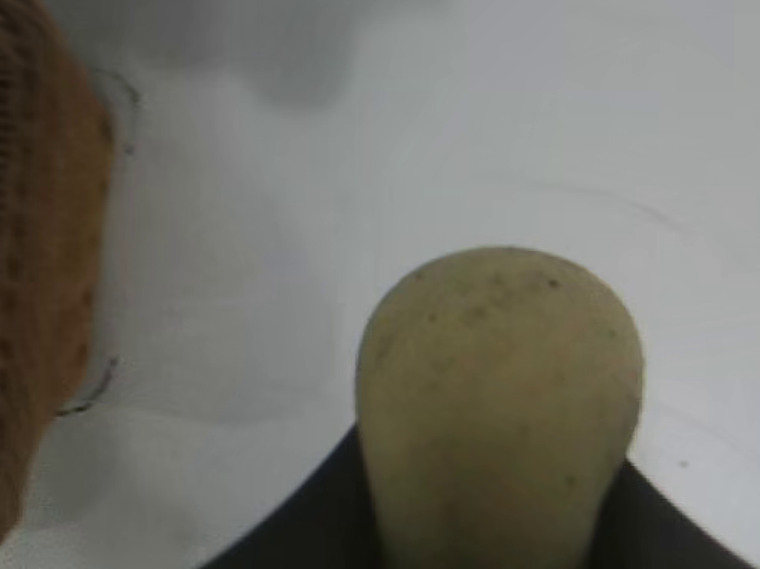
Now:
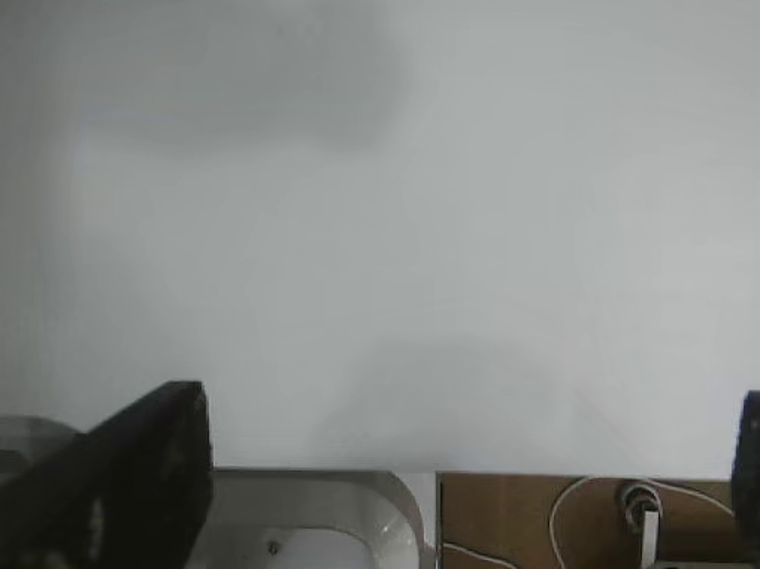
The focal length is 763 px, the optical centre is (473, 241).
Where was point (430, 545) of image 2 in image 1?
out of view
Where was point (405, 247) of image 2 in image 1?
out of view
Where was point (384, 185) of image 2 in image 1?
out of view
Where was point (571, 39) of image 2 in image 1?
out of view
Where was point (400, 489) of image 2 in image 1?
out of view
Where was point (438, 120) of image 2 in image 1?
out of view
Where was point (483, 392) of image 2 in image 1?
out of view
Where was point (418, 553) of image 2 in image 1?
out of view
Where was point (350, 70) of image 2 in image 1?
out of view
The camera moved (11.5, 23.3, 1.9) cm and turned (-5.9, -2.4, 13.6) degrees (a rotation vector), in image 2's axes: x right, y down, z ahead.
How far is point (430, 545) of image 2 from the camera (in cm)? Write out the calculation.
In image 1: out of view, so can't triangulate
Depth by eye ≈ 67.6 cm
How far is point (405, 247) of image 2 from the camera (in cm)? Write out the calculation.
In image 1: out of view, so can't triangulate
Depth by eye ≈ 33.2 cm
